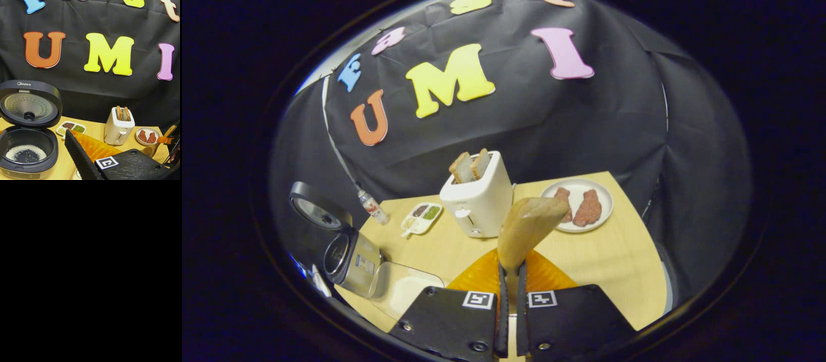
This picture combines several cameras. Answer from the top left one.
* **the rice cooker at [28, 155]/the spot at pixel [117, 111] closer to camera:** rice cooker at [28, 155]
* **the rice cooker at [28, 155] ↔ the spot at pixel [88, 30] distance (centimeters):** 85.7
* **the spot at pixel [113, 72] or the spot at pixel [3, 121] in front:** spot at pixel [3, 121]
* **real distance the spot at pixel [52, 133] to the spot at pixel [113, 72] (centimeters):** 59.8
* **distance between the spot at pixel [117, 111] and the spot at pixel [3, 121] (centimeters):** 66.3
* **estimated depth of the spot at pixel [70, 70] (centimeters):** 82.8
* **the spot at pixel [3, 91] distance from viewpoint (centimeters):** 27.4
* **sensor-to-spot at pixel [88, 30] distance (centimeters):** 75.4
